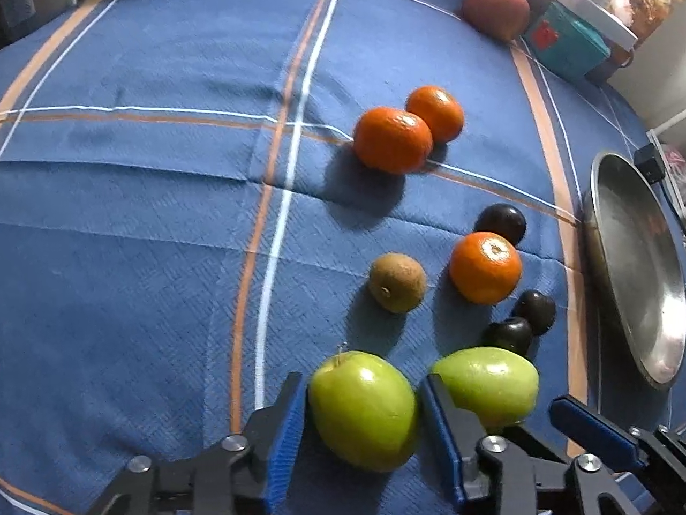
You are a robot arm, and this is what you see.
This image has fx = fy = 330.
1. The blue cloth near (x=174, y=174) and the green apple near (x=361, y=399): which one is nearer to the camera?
green apple
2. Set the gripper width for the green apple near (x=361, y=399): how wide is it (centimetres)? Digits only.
4
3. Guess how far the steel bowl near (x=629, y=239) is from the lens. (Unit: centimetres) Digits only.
26
